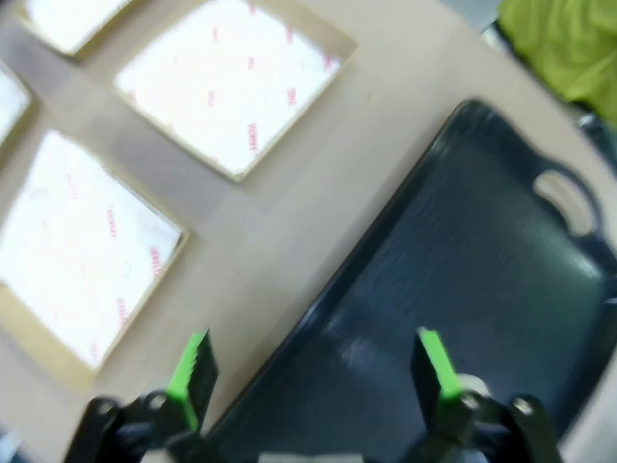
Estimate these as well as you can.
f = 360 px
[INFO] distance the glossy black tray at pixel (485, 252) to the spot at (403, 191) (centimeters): 9
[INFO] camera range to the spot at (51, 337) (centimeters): 22
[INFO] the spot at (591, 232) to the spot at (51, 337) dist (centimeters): 49
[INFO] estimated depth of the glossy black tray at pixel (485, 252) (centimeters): 27
